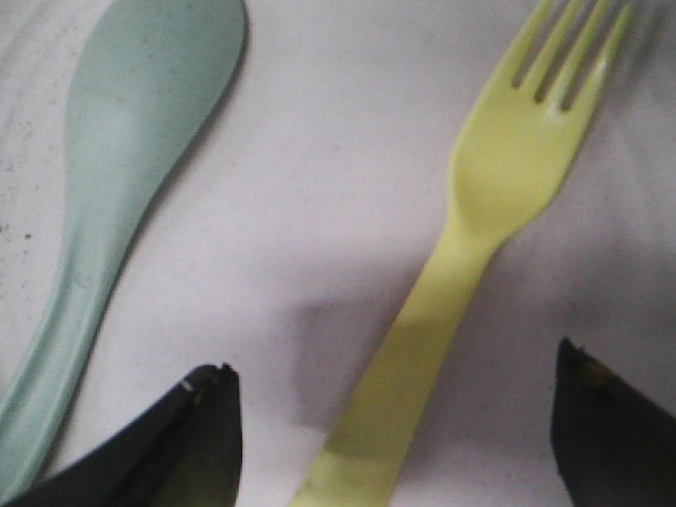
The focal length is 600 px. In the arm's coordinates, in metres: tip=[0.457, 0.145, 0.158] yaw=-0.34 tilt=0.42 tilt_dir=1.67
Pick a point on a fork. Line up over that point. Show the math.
Fork: pixel (524, 129)
Going straight down, the gripper lands at: (413, 381)
Error right in the picture ≈ 0.027 m
Error up in the picture ≈ 0.056 m
Picture right, in the arm's axes = (cos(yaw), sin(yaw)) = (cos(-0.34), sin(-0.34)) = (0.943, -0.333)
Picture up, in the arm's axes = (-sin(yaw), cos(yaw)) = (0.333, 0.943)
Move = error right × picture right + error up × picture up = 0.027 × (0.943, -0.333) + 0.056 × (0.333, 0.943) = (0.044, 0.044) m
Target = tip + move = (0.457, 0.145) + (0.044, 0.044) = (0.501, 0.189) m
Length of the move = √(0.044² + 0.044²) = 0.062 m
Lined up to begin with (within 0.02 m)? 0.062 ≥ 0.02, so no
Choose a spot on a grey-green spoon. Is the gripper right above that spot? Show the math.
Grey-green spoon: pixel (161, 54)
Going straight down, the gripper lands at: (413, 381)
Error right in the picture ≈ -0.054 m
Error up in the picture ≈ 0.077 m
Picture right, in the arm's axes = (cos(yaw), sin(yaw)) = (cos(-0.34), sin(-0.34)) = (0.943, -0.333)
Picture up, in the arm's axes = (-sin(yaw), cos(yaw)) = (0.333, 0.943)
Move = error right × picture right + error up × picture up = -0.054 × (0.943, -0.333) + 0.077 × (0.333, 0.943) = (-0.025, 0.091) m
Target = tip + move = (0.457, 0.145) + (-0.025, 0.091) = (0.432, 0.236) m
Length of the move = √((-0.025)² + 0.091²) = 0.094 m
Lined up (within 0.02 m)? 0.094 ≥ 0.02, so no
